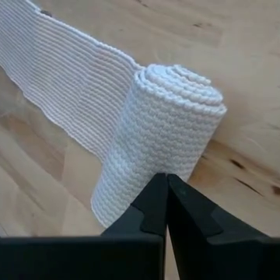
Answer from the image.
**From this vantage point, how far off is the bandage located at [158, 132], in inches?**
4.3 in.

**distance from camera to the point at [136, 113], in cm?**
11.2 cm.

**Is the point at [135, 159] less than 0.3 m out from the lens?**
Yes.

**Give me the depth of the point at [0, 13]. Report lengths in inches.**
9.7 in.

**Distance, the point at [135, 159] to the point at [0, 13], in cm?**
22.9 cm.

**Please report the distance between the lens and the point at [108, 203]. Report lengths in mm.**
133 mm.

